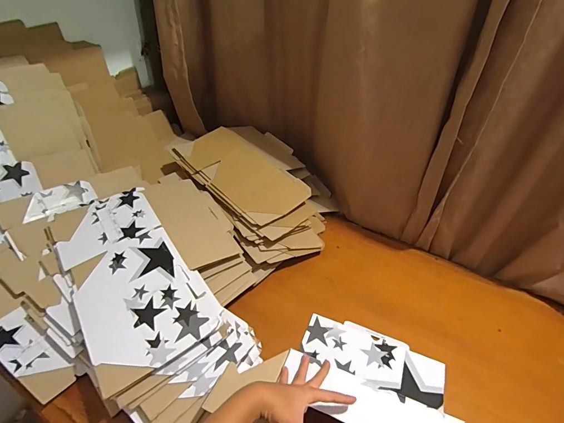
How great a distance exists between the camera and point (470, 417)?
22.75 inches

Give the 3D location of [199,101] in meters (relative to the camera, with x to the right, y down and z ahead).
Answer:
(-0.268, -0.358, 1.031)

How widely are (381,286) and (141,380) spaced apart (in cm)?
55.2

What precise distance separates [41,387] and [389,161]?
31.89 inches

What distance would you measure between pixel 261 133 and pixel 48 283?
2.338ft

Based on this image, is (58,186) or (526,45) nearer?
(526,45)

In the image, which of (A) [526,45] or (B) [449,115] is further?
(B) [449,115]

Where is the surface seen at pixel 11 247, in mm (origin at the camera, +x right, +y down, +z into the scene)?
(-569, 77, 668)

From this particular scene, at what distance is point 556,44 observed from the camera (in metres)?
0.505

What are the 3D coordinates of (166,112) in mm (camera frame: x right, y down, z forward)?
(-389, -332, 1068)

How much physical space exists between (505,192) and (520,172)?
2.20 inches

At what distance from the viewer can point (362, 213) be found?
86.5 cm

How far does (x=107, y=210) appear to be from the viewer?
0.726 m

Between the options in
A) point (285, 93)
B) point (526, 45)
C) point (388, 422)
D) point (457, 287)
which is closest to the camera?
point (388, 422)

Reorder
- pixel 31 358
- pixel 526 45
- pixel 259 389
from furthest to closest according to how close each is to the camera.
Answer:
pixel 31 358 > pixel 526 45 > pixel 259 389

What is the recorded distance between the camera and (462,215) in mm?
768

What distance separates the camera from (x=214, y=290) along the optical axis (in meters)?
0.662

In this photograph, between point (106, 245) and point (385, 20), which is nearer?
point (385, 20)

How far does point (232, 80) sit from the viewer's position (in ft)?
3.234

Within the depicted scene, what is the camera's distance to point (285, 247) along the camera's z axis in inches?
30.48

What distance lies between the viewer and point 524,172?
64.4 cm

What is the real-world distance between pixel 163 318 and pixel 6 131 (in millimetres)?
528

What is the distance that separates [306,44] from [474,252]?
2.255ft
